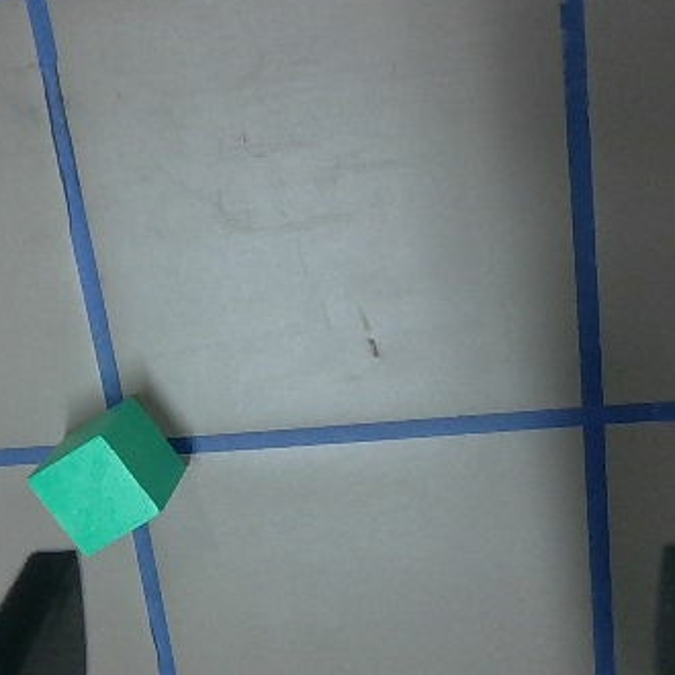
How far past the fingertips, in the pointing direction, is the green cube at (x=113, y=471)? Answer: 27.6 cm
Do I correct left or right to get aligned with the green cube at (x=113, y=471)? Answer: left
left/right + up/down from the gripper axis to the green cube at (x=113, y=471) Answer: left 10.5 cm / down 8.6 cm
